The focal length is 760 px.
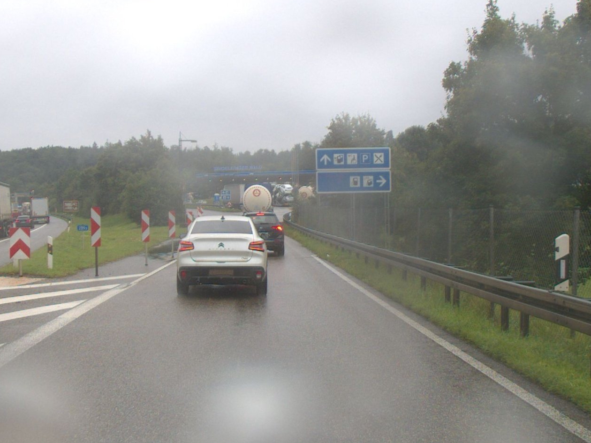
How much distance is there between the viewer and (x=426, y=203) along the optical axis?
20.3m

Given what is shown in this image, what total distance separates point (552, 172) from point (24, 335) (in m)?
14.2

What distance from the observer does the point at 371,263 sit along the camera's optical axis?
77.0 feet

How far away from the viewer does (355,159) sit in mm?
46007

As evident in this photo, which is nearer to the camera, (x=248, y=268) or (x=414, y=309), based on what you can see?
(x=414, y=309)

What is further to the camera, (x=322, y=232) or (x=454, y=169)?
(x=322, y=232)

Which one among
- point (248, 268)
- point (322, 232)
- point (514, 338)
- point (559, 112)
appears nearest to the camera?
point (514, 338)

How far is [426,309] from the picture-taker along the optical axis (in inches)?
490

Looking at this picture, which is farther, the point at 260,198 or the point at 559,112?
the point at 260,198

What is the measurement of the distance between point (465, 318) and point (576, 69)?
10.3 meters

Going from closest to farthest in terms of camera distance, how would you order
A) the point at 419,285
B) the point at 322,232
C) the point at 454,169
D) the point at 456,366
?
the point at 456,366
the point at 419,285
the point at 454,169
the point at 322,232

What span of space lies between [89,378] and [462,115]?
15.4m

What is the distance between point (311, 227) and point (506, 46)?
89.3 ft

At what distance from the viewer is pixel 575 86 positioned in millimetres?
18448

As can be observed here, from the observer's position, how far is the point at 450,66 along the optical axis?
21425 mm

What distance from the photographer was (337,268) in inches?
886

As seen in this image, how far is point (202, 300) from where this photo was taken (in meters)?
13.7

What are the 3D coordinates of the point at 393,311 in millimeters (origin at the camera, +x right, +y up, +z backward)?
(1610, -1417, -12675)

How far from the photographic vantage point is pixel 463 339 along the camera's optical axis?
32.1ft

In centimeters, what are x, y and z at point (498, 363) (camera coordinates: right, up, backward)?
(217, -146, -833)

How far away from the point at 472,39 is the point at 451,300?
1007 centimetres

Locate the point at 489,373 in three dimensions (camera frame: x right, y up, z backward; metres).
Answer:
(1.89, -1.42, -7.57)

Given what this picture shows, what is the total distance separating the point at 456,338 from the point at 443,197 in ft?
35.6
